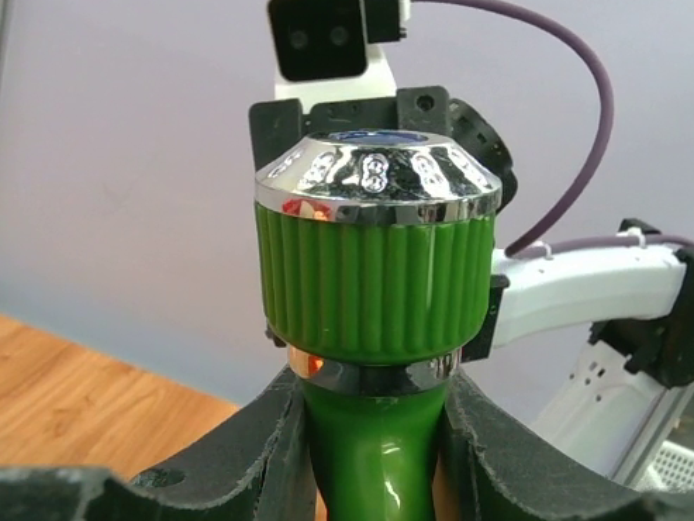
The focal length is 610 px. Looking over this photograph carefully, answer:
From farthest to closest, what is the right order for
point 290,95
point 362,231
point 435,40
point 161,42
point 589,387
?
1. point 161,42
2. point 435,40
3. point 589,387
4. point 290,95
5. point 362,231

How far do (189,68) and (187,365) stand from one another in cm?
42.1

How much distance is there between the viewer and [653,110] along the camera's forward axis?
722 mm

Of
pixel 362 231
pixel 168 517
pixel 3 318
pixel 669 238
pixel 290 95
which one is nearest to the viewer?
pixel 168 517

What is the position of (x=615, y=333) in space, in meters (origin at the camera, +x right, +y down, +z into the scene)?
(0.236, 0.064, 0.517)

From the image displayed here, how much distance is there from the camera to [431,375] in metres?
0.111

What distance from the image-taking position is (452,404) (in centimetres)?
10.6

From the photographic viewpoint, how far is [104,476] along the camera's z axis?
3.4 centimetres

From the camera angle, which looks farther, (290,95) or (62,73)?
(62,73)

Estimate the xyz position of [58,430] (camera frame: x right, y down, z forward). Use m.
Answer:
(-0.326, 0.193, 0.697)

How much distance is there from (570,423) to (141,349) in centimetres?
64.3

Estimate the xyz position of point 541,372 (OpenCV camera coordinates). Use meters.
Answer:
(0.273, 0.157, 0.832)

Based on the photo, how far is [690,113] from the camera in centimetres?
71.6

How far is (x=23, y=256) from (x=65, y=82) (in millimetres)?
264

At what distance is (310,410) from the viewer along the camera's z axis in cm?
10.7

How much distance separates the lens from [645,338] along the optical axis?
0.488 m

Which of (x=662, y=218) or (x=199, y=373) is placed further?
(x=199, y=373)

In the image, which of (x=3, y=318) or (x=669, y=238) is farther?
(x=3, y=318)

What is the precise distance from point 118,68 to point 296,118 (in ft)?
2.114

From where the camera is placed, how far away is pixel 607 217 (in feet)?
2.506

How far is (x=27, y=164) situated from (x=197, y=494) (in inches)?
36.33

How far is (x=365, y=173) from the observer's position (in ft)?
0.335

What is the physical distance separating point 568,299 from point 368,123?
0.233m
